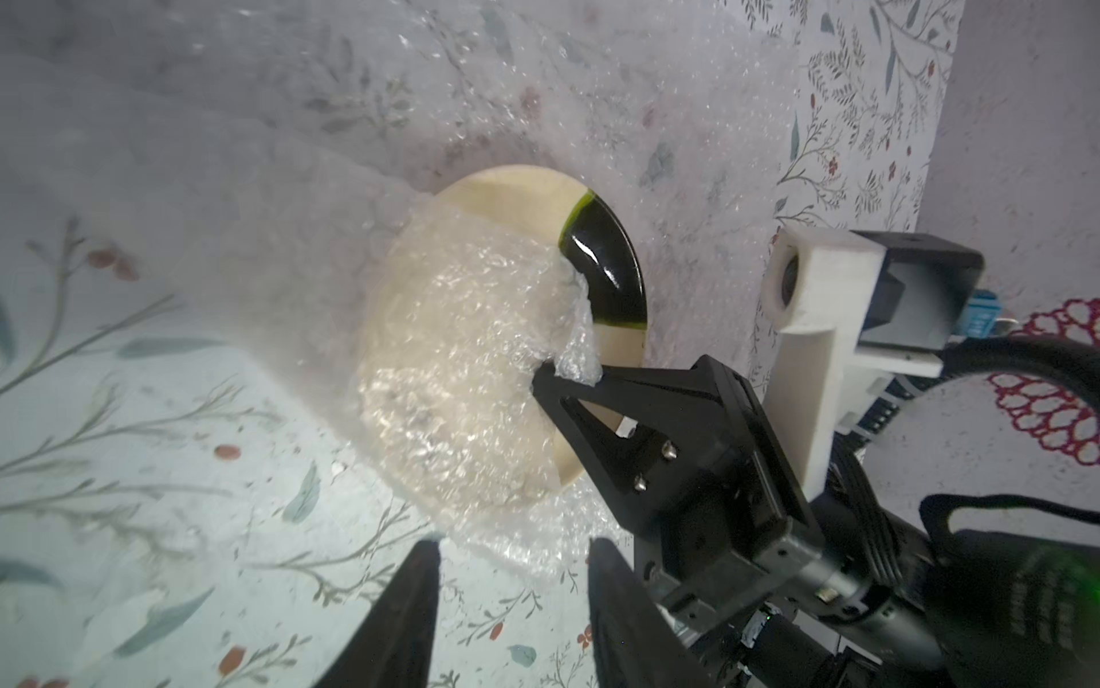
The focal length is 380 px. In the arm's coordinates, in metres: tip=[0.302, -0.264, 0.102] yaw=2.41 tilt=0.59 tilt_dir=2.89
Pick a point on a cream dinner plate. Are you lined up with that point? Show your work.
Cream dinner plate: at (524, 197)
Spot straight below the gripper: (425, 419)
Error right in the picture: about 0.050 m
Error up in the picture: about 0.092 m
Picture right, in the arm's axes = (cos(yaw), sin(yaw)) = (cos(2.41), sin(2.41)) = (-0.744, 0.668)
Picture up, in the arm's axes = (-sin(yaw), cos(yaw)) = (-0.668, -0.744)
Move = error right * picture right + error up * picture up = 0.050 * (-0.744, 0.668) + 0.092 * (-0.668, -0.744) = (-0.099, -0.035) m
Goal = tip + move = (0.302, -0.264) + (-0.099, -0.035) = (0.203, -0.299) m
Distance to move = sqrt((-0.099)^2 + (-0.035)^2) = 0.105 m
Lined up (within 0.02 m)? 0.105 >= 0.02, so no
